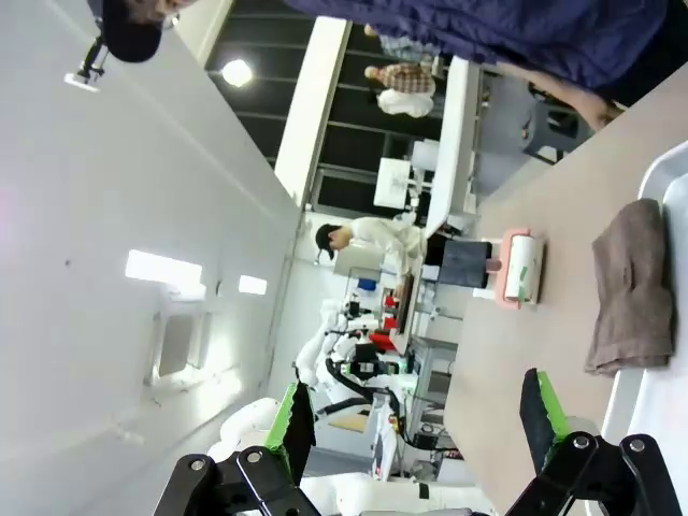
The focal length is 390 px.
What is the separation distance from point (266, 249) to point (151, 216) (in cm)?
248.9

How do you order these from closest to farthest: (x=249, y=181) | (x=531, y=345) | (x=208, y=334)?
(x=531, y=345) → (x=208, y=334) → (x=249, y=181)

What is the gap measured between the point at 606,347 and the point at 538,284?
0.919ft

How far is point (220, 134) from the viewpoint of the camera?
3153mm

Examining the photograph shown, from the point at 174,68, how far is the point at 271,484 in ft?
9.258

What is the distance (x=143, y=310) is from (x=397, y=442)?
187.9 cm

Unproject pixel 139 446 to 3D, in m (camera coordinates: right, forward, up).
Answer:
(-1.490, 2.479, -1.327)

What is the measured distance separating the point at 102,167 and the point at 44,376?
3.849ft

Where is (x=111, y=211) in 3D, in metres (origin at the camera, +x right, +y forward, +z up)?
(-1.316, 2.005, 0.339)

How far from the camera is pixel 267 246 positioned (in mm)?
4929

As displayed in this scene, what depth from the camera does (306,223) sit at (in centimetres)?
602.8

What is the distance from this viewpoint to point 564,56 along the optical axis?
17.35 inches

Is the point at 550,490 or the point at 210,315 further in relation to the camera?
the point at 210,315

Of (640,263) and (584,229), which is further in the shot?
(584,229)

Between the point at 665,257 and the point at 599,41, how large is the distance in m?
0.318

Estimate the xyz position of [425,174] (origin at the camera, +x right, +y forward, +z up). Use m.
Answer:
(1.122, 4.880, 1.223)

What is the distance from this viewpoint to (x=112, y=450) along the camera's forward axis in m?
2.144

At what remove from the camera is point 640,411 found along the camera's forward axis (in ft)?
0.887

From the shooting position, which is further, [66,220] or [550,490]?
[66,220]

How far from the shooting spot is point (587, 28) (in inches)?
14.66

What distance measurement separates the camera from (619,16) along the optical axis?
0.328 meters

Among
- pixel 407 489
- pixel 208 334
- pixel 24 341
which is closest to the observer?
pixel 407 489

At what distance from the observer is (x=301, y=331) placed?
225.72 inches
